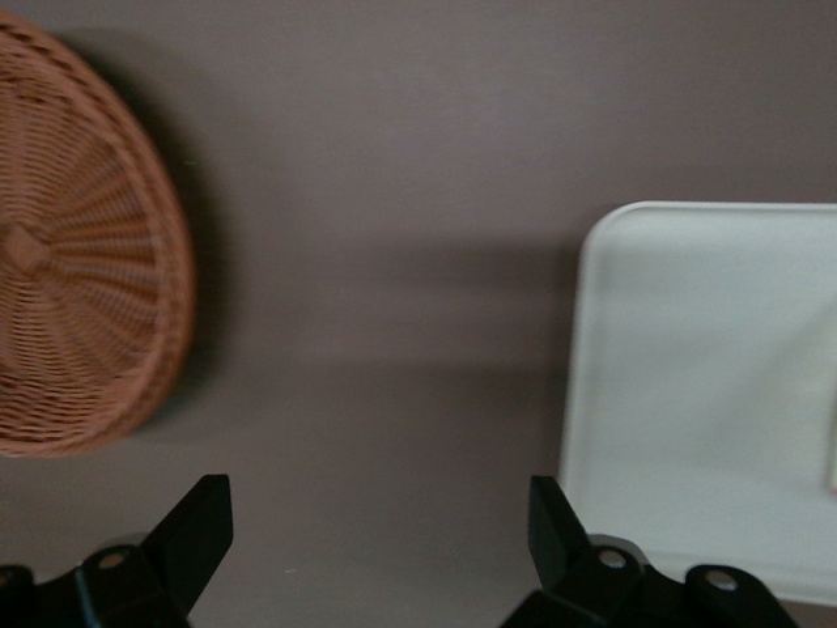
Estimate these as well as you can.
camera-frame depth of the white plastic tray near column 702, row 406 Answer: 327 millimeters
